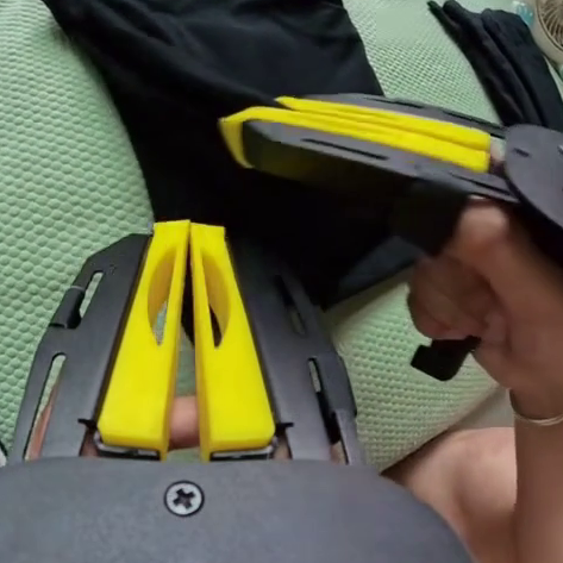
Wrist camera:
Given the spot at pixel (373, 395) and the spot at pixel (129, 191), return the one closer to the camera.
the spot at pixel (129, 191)
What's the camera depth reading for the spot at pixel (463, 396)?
about 33.5 cm
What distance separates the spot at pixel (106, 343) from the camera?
about 7.3 cm
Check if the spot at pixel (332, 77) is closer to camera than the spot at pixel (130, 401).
no
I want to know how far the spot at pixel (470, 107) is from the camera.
about 37.5 cm
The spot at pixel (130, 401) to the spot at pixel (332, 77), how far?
about 30.5 cm
